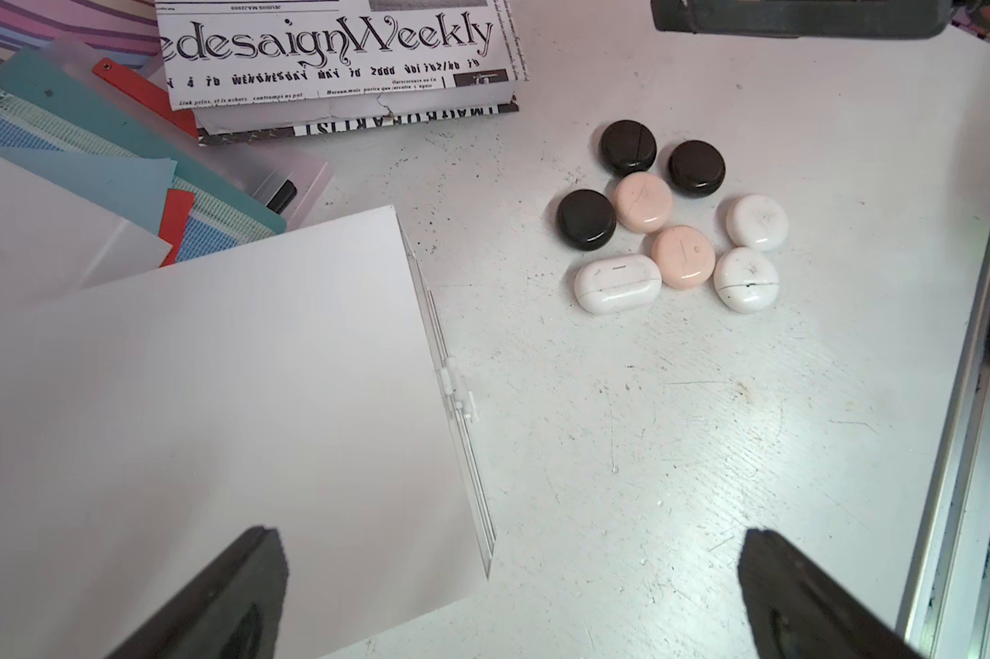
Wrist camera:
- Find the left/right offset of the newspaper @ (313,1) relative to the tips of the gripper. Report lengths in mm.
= left 162
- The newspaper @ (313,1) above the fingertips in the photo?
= yes
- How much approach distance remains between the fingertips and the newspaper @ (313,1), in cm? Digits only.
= 33.1
